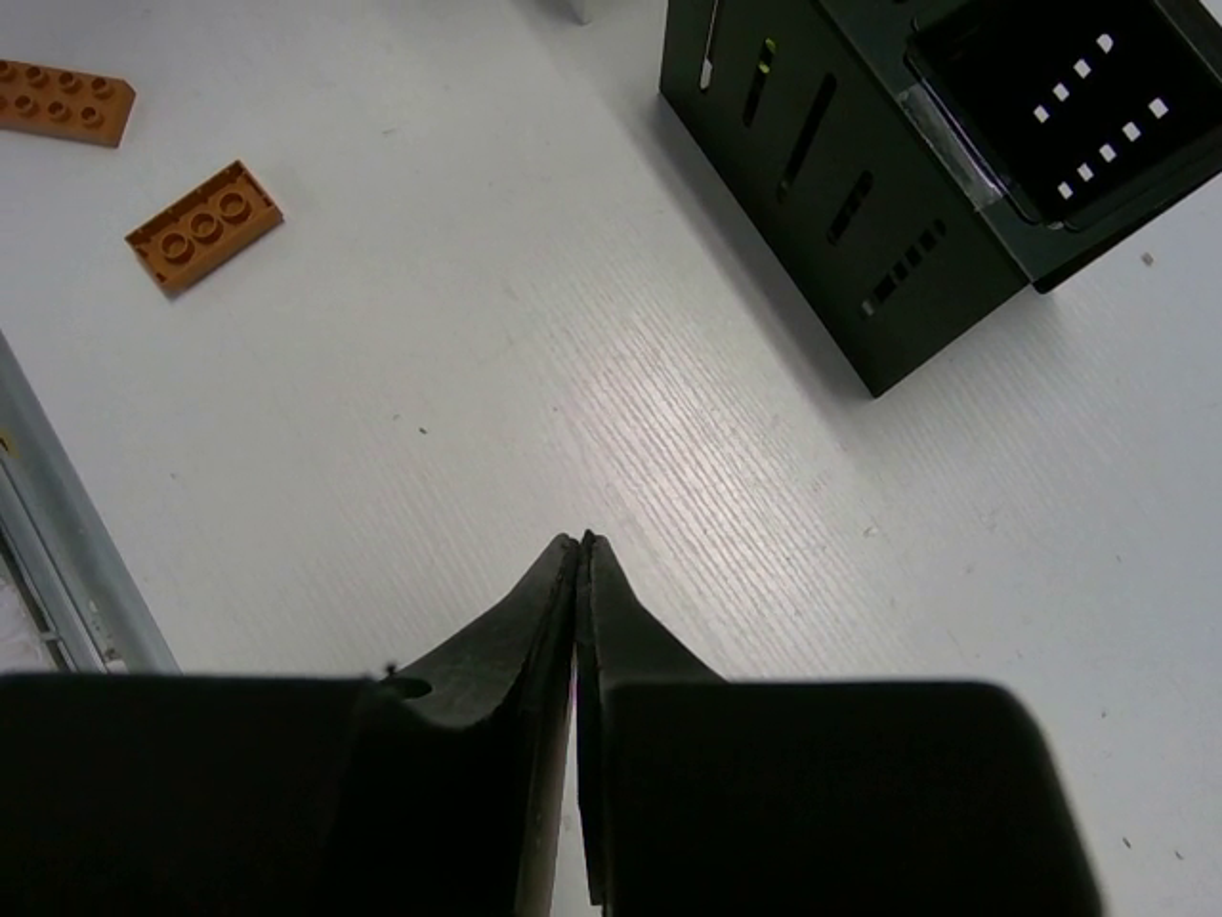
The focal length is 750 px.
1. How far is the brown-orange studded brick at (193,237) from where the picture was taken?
Its depth is about 13.7 inches.
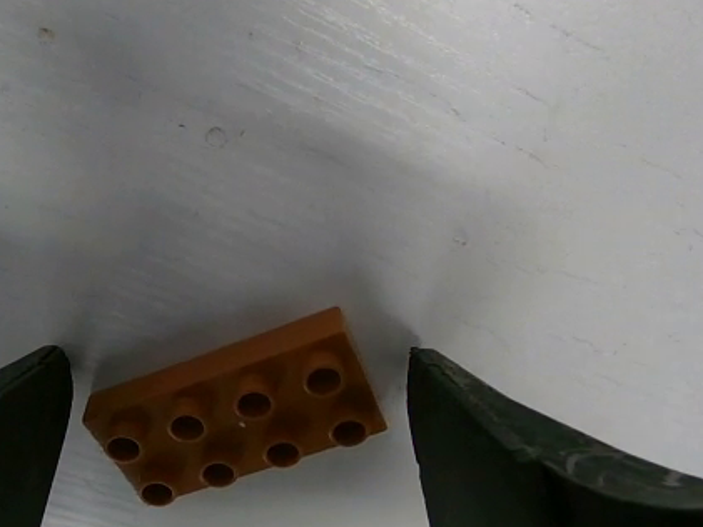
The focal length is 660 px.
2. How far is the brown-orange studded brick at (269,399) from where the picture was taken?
Its depth is about 5.5 inches.
